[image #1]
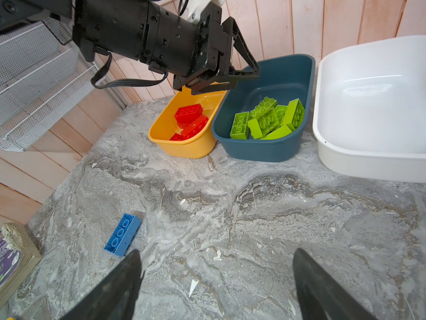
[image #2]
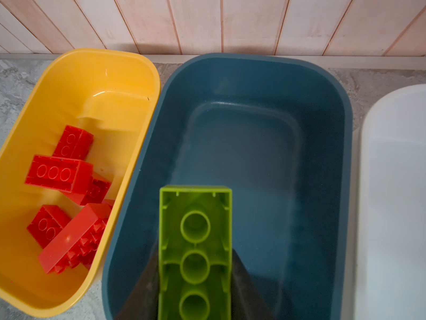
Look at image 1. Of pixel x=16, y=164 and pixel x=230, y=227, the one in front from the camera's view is pixel x=230, y=227.
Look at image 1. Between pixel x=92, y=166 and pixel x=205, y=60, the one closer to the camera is pixel x=205, y=60.
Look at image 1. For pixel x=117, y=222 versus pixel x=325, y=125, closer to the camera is pixel x=325, y=125.
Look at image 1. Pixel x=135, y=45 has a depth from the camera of 7.0in.
